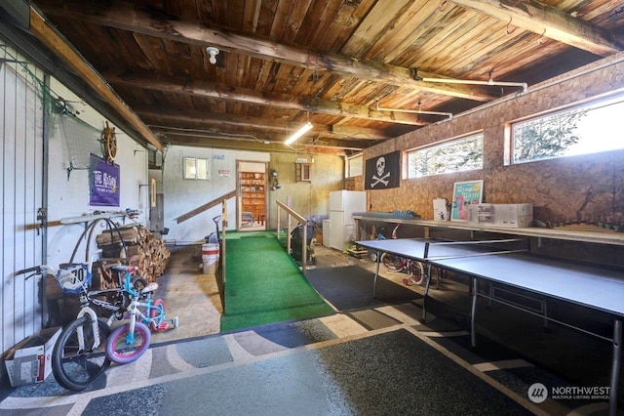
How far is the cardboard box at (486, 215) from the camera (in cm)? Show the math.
Edge pixels: (486, 203), (486, 223)
True size ≈ 30.6 cm
Size in the image = 223 − 203 = 20 px
Focal length ≈ 240 px
Depth = focal length × true size ÷ size in the image = 240 × 30.6 ÷ 20 = 367.2 cm
